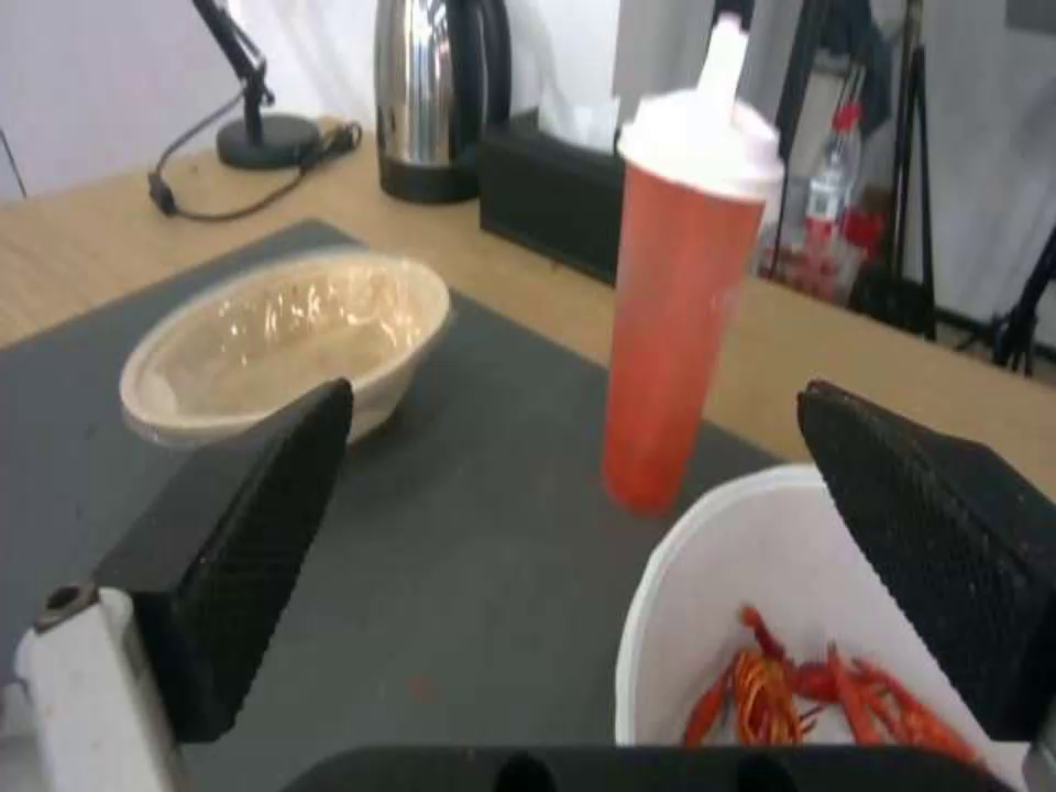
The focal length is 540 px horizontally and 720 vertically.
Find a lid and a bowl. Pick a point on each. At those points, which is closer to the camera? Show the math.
Lid: at (699, 139), depth ≈ 28.8 cm
Bowl: at (292, 326), depth ≈ 43.1 cm
Comparison: 28.8 < 43.1
Closer to the camera: lid
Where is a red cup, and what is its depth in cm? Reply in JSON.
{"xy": [688, 240], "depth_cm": 28.4}
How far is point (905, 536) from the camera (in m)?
0.090
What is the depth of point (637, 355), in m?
0.333
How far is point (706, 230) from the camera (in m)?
0.281
